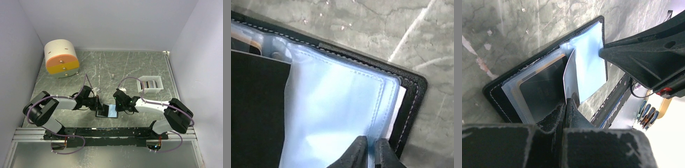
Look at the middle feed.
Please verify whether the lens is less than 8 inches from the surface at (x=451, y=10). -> yes
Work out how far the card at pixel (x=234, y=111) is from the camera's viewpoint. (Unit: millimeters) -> Depth: 168 millimeters.
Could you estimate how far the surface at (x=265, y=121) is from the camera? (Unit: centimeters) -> 17.0 centimeters.
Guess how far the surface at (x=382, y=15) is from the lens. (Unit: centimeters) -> Somewhere near 13.4 centimeters.
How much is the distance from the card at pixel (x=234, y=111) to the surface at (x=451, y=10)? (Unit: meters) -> Roughly 0.127 meters.
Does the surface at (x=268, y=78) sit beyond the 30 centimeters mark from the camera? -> no
